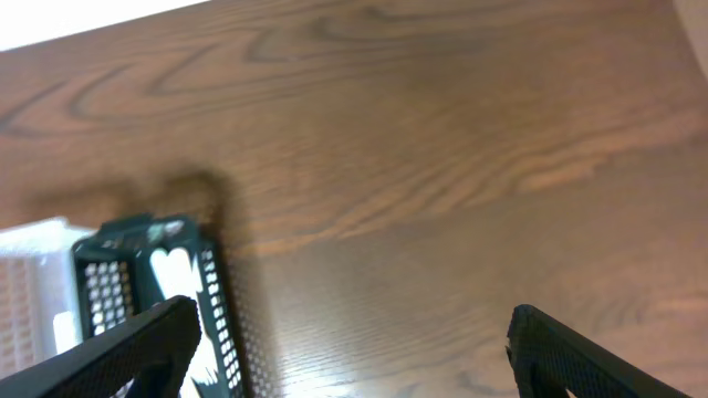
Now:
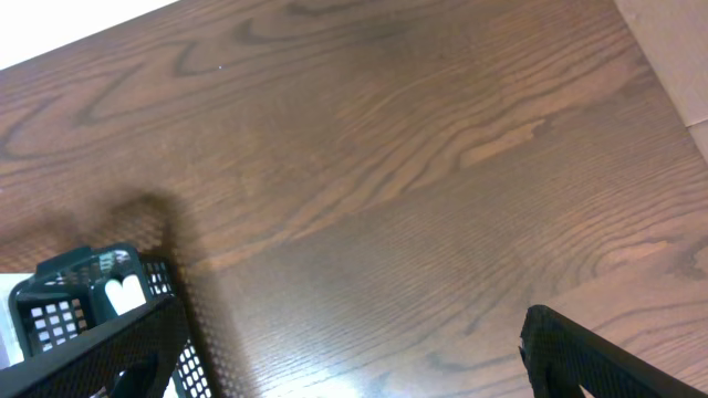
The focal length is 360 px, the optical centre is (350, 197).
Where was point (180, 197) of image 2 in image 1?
[235, 179]
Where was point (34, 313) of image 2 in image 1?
[89, 269]
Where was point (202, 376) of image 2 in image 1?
[236, 358]
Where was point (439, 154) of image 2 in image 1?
[497, 175]
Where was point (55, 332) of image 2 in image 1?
[104, 291]
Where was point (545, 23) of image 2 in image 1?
[620, 62]
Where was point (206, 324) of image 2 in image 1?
[243, 308]
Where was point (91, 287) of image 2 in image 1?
[136, 255]
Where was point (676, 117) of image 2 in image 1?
out of view
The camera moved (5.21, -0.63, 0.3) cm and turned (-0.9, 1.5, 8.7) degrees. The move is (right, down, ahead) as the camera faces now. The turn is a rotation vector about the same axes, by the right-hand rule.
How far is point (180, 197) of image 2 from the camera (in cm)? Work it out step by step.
Same point in image 1: (235, 179)
Lens distortion: small
Corrected for the turn = (235, 179) rotated by (0.9, -1.5, -8.7) degrees = (223, 192)
Disparity in x = 223 - 180 = 43 px
Pixels from centre = 223 - 350 = -127 px
Depth = (focal length * move right - pixels from centre * move ahead) / disparity = (360 * 5.21 - (-127) * 0.3) / 43 = (1875.6 - (-38.1)) / 43 = 1913.7 / 43 = 44.5 cm
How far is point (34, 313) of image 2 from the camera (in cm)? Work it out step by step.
Same point in image 1: (89, 269)
Lens distortion: small
Corrected for the turn = (89, 269) rotated by (0.9, -1.5, -8.7) degrees = (89, 304)
Disparity in x = 89 - 34 = 55 px
Pixels from centre = 89 - 350 = -261 px
Depth = (focal length * move right - pixels from centre * move ahead) / disparity = (360 * 5.21 - (-261) * 0.3) / 55 = (1875.6 - (-78.3)) / 55 = 1953.9 / 55 = 35.5 cm
